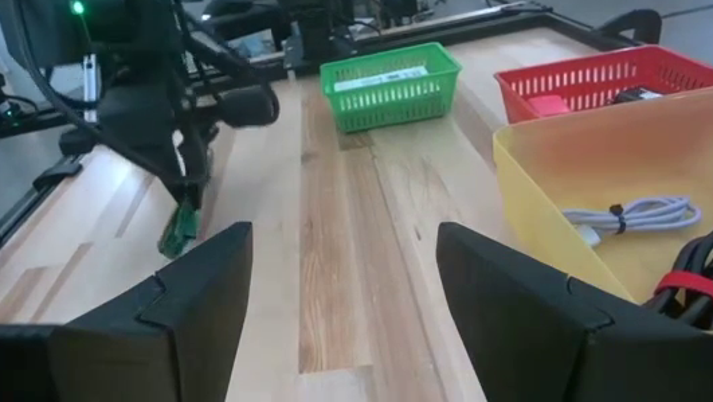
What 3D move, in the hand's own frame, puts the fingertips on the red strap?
Move the gripper 18.3cm right, 7.9cm down and 9.2cm forward.
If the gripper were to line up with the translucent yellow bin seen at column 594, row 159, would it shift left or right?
The translucent yellow bin seen at column 594, row 159? right.
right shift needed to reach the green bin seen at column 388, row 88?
yes
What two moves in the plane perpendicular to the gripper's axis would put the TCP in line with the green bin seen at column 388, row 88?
The in-plane displacement from the gripper axis to the green bin seen at column 388, row 88 amounts to 7.9cm right and 3.5cm down.
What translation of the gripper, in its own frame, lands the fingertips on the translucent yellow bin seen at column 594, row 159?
Measured from the fingertips in the gripper's own frame, the translucent yellow bin seen at column 594, row 159 lies 20.8cm right, 5.7cm down and 21.2cm forward.
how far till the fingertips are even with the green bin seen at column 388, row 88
Around 37.7cm forward.
